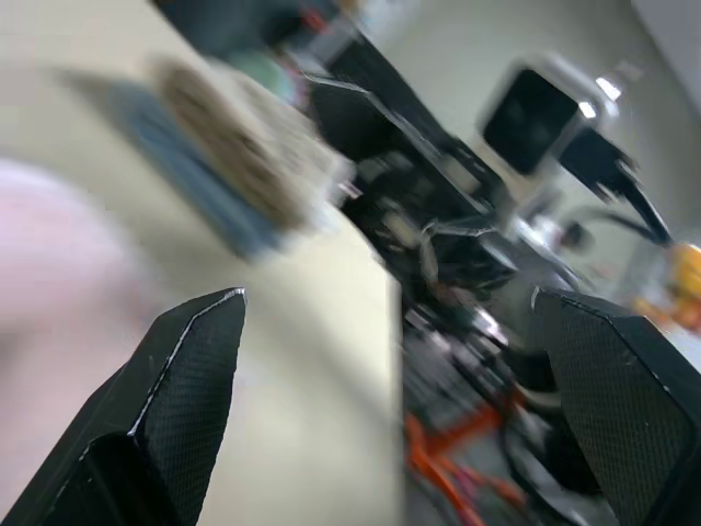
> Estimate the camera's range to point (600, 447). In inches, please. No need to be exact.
3 in
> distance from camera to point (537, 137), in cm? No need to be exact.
20 cm
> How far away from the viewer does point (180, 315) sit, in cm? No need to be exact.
8 cm
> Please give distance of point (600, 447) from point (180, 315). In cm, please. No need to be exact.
8 cm
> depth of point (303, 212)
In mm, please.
334 mm
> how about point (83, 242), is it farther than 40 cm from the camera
No
